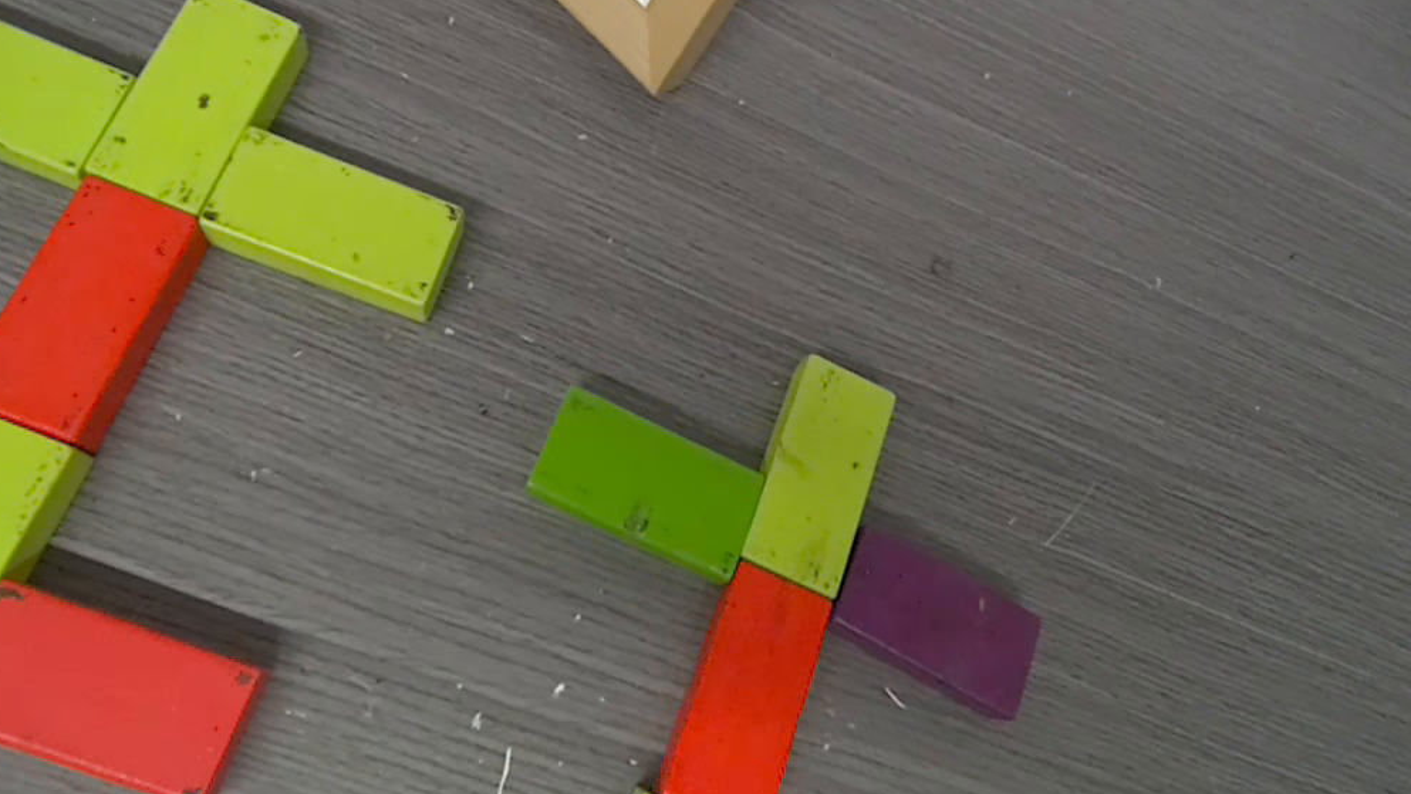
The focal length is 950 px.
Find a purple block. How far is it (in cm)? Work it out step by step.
Position in the image: (938, 627)
Opposite edges: (849, 569), (1029, 671)
Span in pixels = √((1029 - 849)² + (671 - 569)²) = 207 px
Physical span ≈ 5.8 cm
Depth = focal length · physical span / span in pixels = 950 · 5.8 / 207 = 26.6 cm
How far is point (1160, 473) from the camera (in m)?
0.311
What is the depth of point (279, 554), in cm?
24.3
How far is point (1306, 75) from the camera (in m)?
0.388
